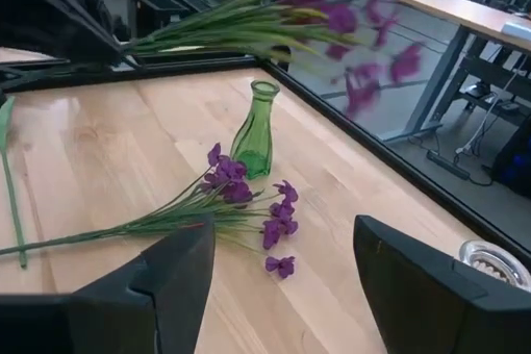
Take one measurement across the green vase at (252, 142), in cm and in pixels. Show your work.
Physical span ≈ 13.3 cm
Edge pixels: (249, 178), (258, 82)
Apparent span = √((258 - 249)² + (178 - 82)²) = 96 px
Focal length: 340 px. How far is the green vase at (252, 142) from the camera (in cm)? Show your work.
Distance from the camera = focal length × physical span / apparent span = 340 × 13.3 / 96 = 47.1 cm
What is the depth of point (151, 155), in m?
0.471
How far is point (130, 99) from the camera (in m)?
0.576
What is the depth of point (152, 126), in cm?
52.7
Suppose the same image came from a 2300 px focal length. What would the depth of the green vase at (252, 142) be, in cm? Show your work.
Distance from the camera = focal length × physical span / apparent span = 2300 × 13.3 / 96 = 318.6 cm
